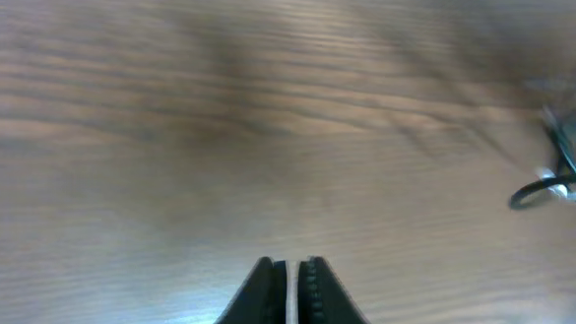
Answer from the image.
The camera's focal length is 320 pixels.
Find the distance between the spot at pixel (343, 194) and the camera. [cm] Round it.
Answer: The depth is 26 centimeters.
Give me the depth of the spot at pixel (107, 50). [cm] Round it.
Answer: I'd estimate 23 centimeters.
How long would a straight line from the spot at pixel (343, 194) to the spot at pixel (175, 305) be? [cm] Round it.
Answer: It comes to 15 centimeters.
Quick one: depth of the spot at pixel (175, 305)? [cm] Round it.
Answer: About 21 centimeters.
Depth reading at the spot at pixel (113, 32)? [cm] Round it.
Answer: Close to 24 centimeters.
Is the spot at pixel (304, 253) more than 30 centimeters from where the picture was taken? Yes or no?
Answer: No
